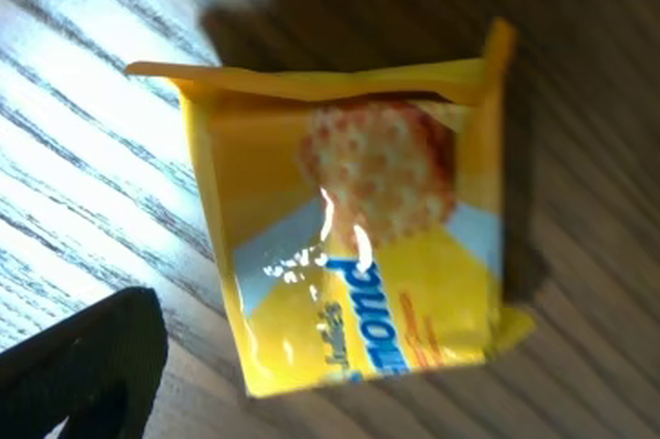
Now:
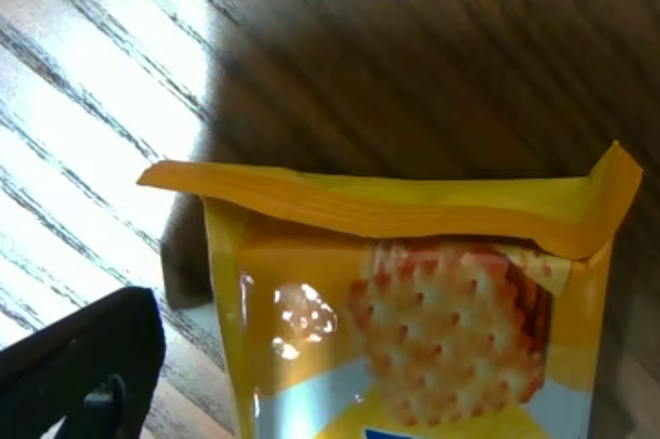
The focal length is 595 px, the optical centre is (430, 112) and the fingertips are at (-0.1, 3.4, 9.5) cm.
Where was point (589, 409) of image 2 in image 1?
[498, 228]
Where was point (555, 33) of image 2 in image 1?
out of view
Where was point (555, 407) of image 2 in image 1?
[469, 225]
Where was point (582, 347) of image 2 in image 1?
[484, 174]
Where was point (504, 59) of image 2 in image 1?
out of view
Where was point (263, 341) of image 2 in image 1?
[236, 198]
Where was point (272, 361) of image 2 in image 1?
[244, 214]
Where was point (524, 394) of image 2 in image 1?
[442, 215]
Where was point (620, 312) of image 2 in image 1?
[526, 172]
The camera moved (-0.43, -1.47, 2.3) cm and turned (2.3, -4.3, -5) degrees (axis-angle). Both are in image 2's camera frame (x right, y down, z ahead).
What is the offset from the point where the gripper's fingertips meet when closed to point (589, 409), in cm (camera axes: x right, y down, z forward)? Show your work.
Same point in image 1: (498, 228)
Lens distortion: small
With the camera's turn undone = (498, 228) rotated by (-2.3, 4.3, 5) degrees = (533, 262)
Parallax in y = 262 − 409 = -147 px
Pixels from centre = 262 − 112 = 150 px
Depth = (focal length × move down − pixels from centre × move ahead) ÷ parallax = (595 × (-1.47) − 150 × 2.3) ÷ (-147) = (-874.65 − 345) ÷ (-147) = -1219.65 ÷ (-147) = 8.3 cm
Right of the camera = (x − centre x) × depth ÷ focal length = (589 − 430) × 8.3 ÷ 595 = 2.2 cm
Down from the camera = (y − centre y) × depth ÷ focal length = (409 − 112) × 8.3 ÷ 595 = 4.1 cm
Offset = (right, down, depth) − fingertips = (2.2, 4.1, 8.3) − (-0.1, 3.4, 9.5) = (2.3, 0.7, -1.2) cm
Between the fingers? maybe
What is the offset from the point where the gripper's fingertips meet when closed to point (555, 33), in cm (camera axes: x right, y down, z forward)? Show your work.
Same point in image 1: out of view, so can't triangulate
Estimated depth ≈ 8.7 cm
Right of the camera = (x − centre x) × depth ÷ focal length = (555 − 430) × 8.7 ÷ 595 = 1.8 cm
Down from the camera = (y − centre y) × depth ÷ focal length = (33 − 112) × 8.7 ÷ 595 = -1.2 cm
Offset = (right, down, depth) − fingertips = (1.8, -1.2, 8.7) − (-0.1, 3.4, 9.5) = (1.9, -4.6, -0.8) cm
Between the fingers? no
